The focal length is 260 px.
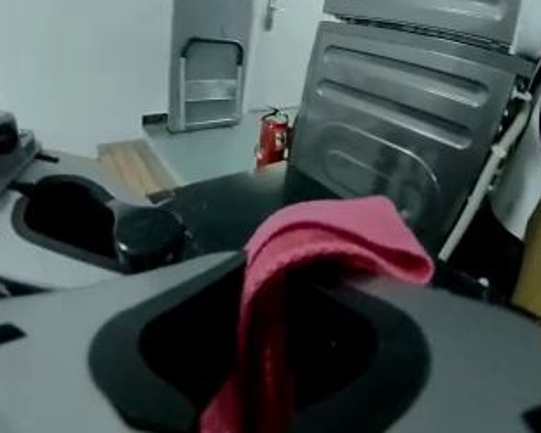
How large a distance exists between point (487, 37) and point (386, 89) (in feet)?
0.799

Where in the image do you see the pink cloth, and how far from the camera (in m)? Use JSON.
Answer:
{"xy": [327, 238], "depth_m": 0.102}

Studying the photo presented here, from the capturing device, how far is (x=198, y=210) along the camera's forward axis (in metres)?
0.362

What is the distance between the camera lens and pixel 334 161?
717mm

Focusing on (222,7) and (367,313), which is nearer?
(367,313)

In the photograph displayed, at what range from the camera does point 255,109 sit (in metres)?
2.338

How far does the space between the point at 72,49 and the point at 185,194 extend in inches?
65.71

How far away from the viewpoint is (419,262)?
109 mm

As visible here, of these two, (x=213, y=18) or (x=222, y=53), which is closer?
(x=213, y=18)

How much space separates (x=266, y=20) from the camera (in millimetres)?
1835

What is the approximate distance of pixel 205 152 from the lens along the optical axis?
166.2cm

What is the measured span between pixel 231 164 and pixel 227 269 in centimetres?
155.3

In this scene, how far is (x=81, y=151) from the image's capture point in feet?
5.345

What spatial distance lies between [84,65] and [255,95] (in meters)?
1.465

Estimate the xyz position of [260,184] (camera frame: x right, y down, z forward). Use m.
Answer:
(-0.016, -0.052, 0.438)

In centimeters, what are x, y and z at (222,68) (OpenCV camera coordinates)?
(-36.3, -105.8, 169.8)

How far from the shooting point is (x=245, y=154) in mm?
1734

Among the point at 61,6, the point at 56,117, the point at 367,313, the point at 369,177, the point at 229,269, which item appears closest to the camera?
the point at 367,313
